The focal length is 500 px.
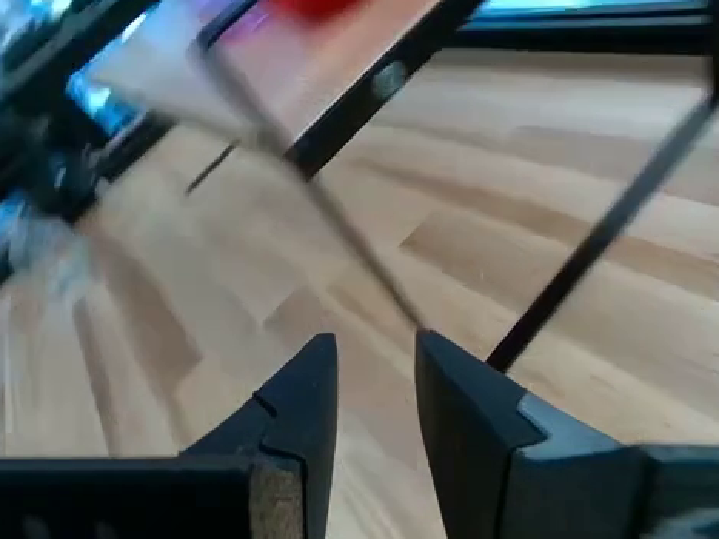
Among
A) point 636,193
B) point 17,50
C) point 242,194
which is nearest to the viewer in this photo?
point 636,193

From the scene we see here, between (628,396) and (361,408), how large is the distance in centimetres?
11.7

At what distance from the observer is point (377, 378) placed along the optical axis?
10.07 inches

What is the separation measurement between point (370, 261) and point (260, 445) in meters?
0.256

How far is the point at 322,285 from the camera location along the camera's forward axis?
32.1 centimetres

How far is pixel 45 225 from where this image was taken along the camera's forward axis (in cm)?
63.0

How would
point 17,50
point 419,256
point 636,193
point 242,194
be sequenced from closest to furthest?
point 636,193 < point 419,256 < point 242,194 < point 17,50

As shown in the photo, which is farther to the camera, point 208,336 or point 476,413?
point 208,336

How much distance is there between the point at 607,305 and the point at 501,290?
48mm

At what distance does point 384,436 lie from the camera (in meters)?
0.233

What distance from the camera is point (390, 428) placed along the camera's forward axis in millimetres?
234

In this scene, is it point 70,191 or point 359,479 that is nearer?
point 359,479

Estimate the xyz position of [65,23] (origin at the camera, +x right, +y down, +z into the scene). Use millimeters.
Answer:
(-598, -500, 966)

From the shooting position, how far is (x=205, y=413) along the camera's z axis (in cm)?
30.0

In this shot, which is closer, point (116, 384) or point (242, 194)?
point (116, 384)

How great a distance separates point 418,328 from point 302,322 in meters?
0.080

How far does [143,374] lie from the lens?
35.7cm

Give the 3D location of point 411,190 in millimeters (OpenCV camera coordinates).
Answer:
(34, -53, 338)

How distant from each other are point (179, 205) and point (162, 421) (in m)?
0.266

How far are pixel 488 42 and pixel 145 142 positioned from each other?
49.5 cm

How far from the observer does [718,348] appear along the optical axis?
0.191 meters

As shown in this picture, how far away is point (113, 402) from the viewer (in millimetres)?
353

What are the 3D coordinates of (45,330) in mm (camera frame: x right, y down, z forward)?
(-321, 62, 487)
